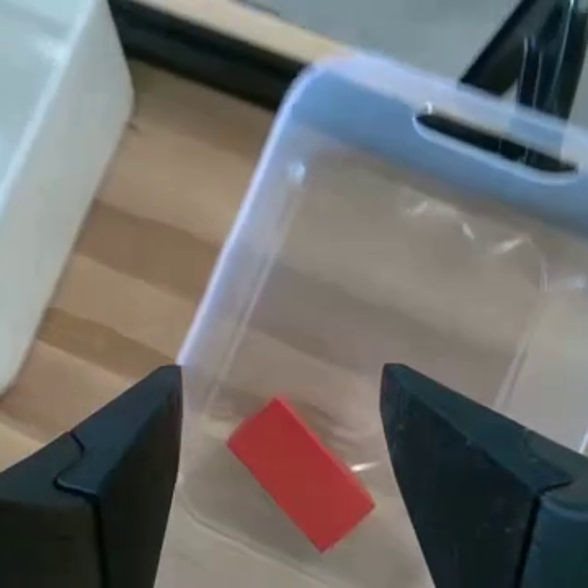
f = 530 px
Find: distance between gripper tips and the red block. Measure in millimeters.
136 mm.
